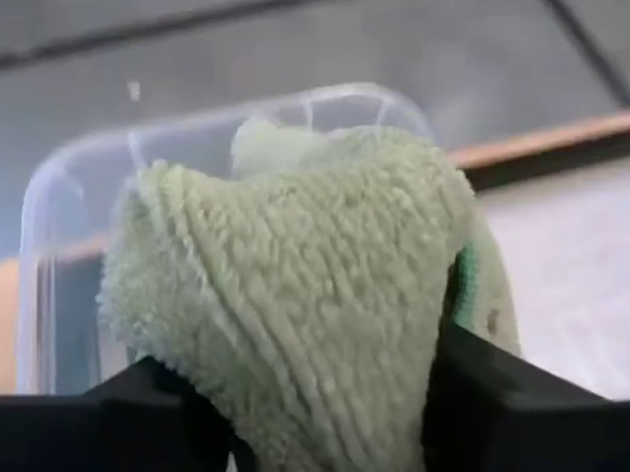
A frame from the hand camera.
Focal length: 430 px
depth to the surface at x=544, y=327 - 32 cm
estimated depth of the surface at x=113, y=125 - 142 cm
camera proximity the surface at x=474, y=112 vs the surface at x=301, y=196 - The surface at x=301, y=196
direct distance the surface at x=544, y=327–the surface at x=113, y=125 - 147 cm
